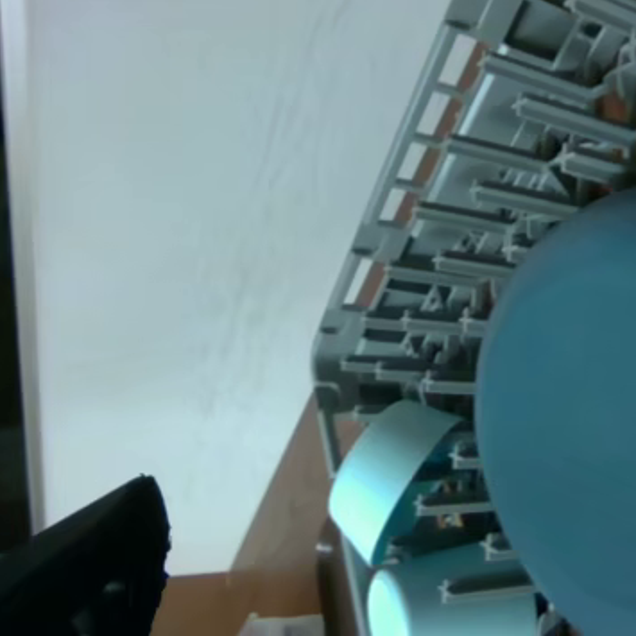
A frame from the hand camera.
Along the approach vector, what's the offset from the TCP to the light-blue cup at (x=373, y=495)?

0.207 meters

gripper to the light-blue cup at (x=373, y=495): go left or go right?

Left

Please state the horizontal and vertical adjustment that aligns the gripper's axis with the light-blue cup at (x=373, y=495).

0.022 meters left, 0.181 meters down

